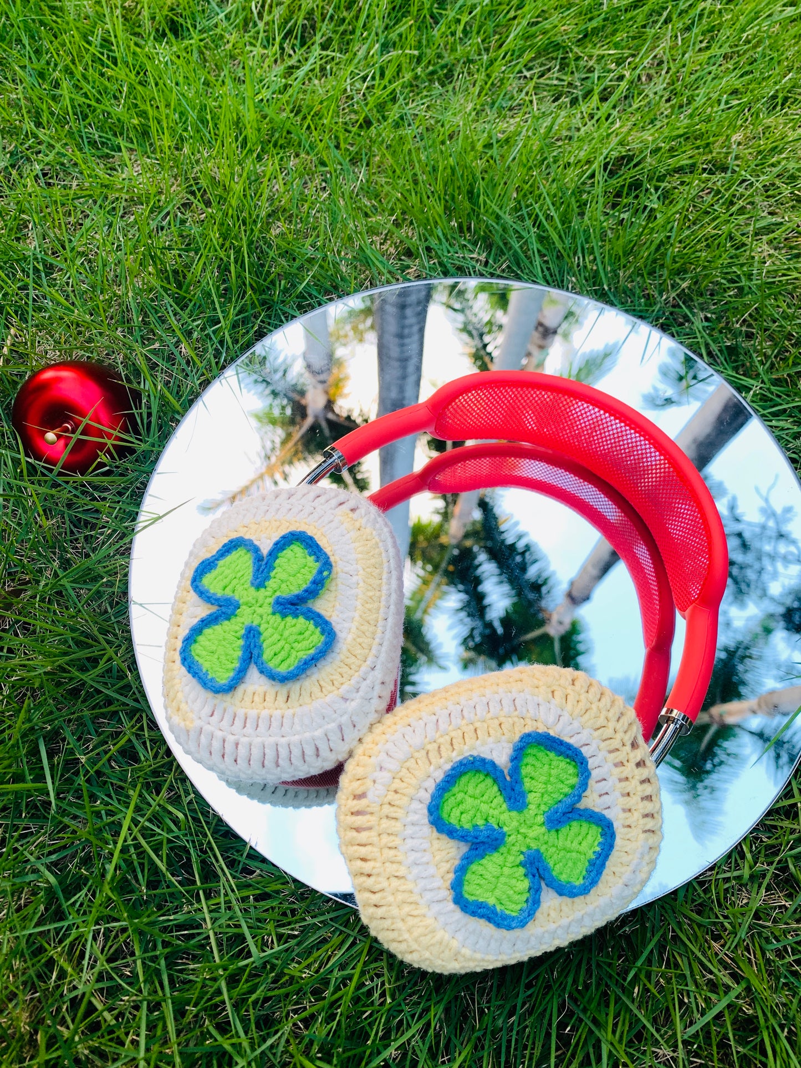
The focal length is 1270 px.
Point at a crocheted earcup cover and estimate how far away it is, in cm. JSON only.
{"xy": [500, 817], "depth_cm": 37.9}
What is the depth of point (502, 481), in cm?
52.5
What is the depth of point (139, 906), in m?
0.48
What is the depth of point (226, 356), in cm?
55.7
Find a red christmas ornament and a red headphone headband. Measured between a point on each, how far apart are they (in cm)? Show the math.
Red christmas ornament: pixel (72, 414), depth ≈ 51.5 cm
Red headphone headband: pixel (609, 460), depth ≈ 49.9 cm
Gap across the image ≈ 21.6 cm
Depth gap = 51.5 − 49.9 = 1.6 cm
Total distance = √(gap across the image² + depth gap²) = √(21.6² + 1.6²) = 21.7 cm
